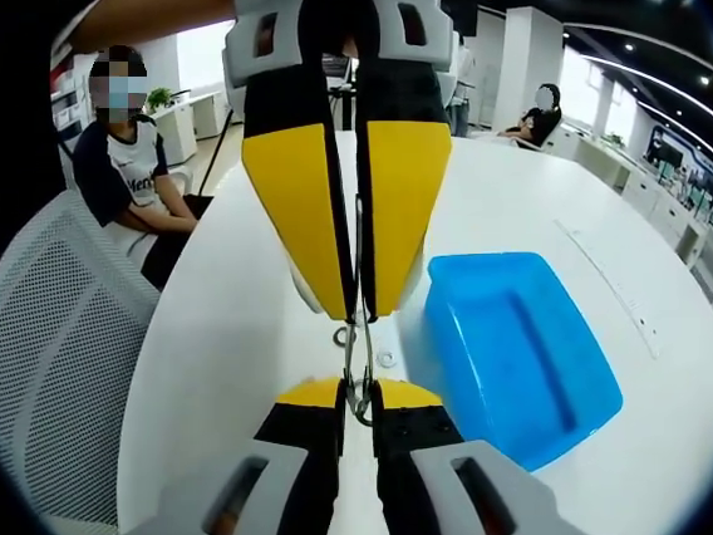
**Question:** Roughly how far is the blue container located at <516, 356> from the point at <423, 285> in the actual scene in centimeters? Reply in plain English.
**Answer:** Estimated: 11.2 centimetres.

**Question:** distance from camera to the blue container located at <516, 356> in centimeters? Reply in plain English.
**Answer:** About 18.8 centimetres from the camera.

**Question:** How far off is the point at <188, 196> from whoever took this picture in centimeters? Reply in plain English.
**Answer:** It's roughly 79.6 centimetres from the lens.

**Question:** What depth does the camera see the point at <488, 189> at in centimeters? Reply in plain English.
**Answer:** Estimated at 42.6 centimetres.

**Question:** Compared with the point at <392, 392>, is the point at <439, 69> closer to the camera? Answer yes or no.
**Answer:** Yes.

